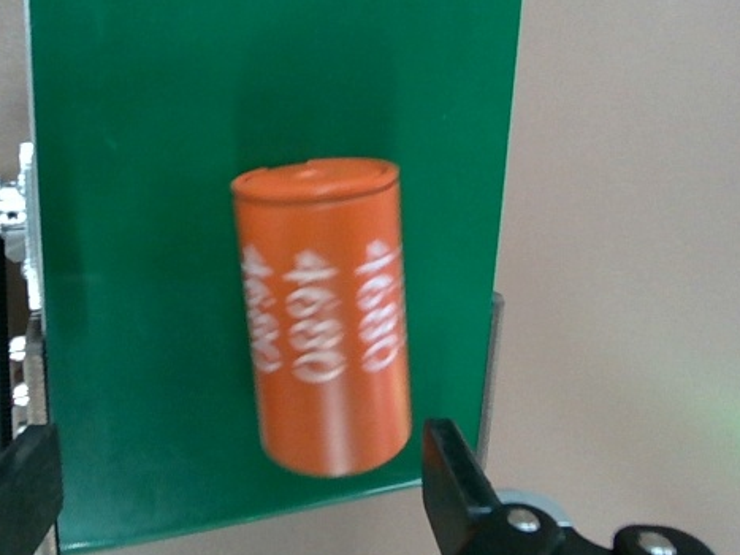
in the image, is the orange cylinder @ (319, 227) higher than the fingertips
yes
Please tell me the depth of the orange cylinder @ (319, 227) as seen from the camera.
152 mm
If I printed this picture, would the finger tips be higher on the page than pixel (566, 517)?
yes
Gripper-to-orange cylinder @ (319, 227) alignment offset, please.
right 19 mm and up 57 mm
